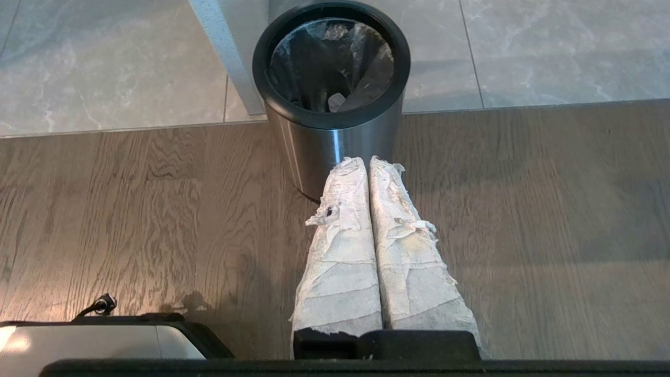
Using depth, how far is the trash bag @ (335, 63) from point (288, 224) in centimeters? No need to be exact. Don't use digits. Thirty-four centimetres
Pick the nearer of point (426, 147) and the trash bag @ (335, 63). The trash bag @ (335, 63)
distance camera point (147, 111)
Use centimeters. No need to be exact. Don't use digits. Eighty-two centimetres
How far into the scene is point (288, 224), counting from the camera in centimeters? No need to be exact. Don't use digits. Seventy-one centimetres
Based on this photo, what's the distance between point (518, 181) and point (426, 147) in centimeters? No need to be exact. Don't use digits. Twenty-one centimetres
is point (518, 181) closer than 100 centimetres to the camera Yes
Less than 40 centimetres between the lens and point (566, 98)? No
